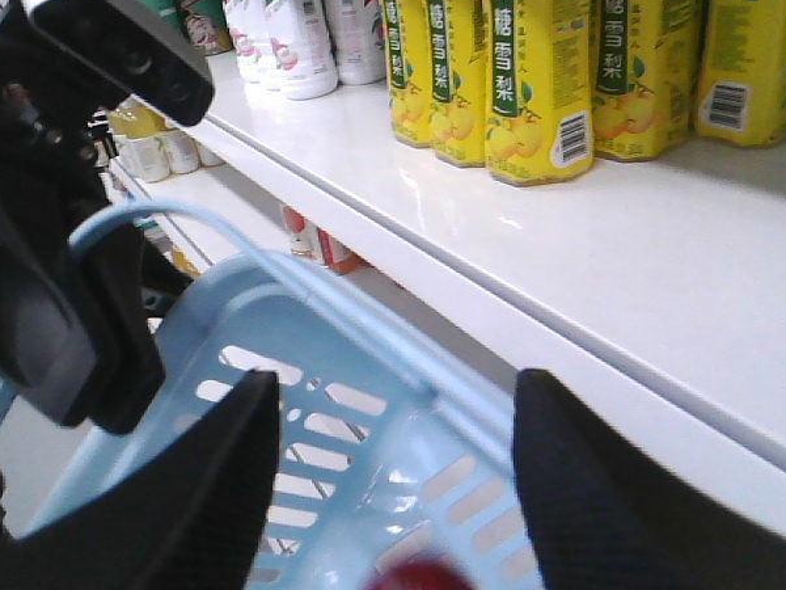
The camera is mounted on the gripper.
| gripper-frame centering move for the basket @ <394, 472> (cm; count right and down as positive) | 0.1, 18.0 |
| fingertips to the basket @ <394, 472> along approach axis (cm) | 20.3 |
